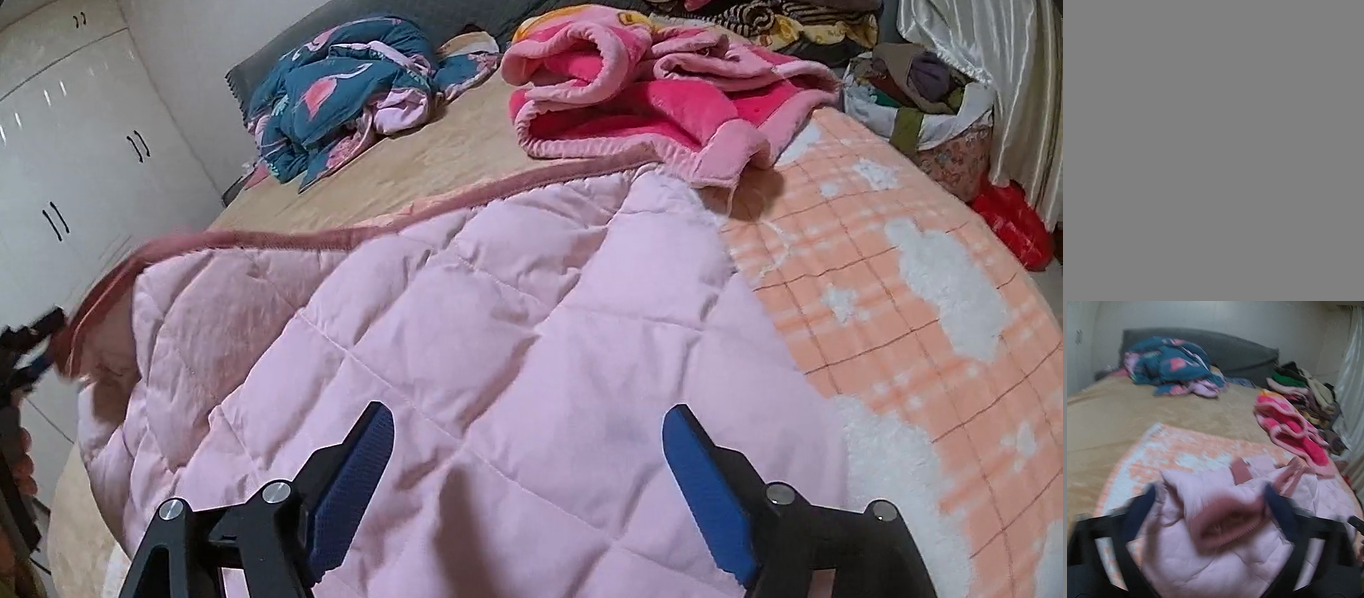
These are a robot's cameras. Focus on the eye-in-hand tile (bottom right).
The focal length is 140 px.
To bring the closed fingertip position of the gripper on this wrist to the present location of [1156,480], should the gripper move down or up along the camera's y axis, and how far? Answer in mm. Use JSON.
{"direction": "down", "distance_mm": 48}

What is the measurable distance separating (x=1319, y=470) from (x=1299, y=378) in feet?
4.615

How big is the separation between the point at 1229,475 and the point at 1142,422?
435mm

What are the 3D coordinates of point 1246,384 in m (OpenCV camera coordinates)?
(0.382, -0.781, 1.553)

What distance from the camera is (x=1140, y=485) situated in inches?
12.31

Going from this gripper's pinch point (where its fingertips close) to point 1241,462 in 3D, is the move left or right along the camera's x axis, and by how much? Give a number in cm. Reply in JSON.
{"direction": "right", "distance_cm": 8.0}

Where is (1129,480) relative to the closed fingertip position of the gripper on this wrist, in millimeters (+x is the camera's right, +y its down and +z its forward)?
(-219, 51, 179)

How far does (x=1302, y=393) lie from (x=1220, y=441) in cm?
142.2

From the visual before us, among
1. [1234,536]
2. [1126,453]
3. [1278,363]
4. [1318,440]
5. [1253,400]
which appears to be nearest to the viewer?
[1234,536]

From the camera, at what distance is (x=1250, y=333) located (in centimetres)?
143.1

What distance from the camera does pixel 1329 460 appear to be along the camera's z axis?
2.114 ft

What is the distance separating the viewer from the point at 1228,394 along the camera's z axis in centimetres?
108.5

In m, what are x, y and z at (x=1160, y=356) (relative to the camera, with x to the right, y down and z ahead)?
(-0.411, -0.711, 0.841)

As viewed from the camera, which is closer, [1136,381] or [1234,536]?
[1234,536]

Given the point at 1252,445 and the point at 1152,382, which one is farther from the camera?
the point at 1152,382

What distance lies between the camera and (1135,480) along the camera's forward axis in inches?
12.49

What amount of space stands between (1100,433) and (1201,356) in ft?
3.448

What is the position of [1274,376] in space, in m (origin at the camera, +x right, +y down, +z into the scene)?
(0.798, -0.973, 1.582)

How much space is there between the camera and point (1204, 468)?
1.349 ft

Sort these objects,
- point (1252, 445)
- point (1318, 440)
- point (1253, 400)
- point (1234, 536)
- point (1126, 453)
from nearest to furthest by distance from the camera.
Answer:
point (1234, 536)
point (1126, 453)
point (1252, 445)
point (1318, 440)
point (1253, 400)

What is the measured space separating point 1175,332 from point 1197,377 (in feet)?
3.678

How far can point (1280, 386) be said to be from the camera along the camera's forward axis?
1.438 metres

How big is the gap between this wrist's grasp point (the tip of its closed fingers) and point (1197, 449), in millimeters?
349

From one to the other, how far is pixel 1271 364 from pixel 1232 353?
55.3 centimetres

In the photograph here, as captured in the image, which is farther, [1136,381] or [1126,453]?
[1136,381]

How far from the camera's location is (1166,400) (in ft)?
2.486

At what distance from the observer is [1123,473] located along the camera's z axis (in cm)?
32.1
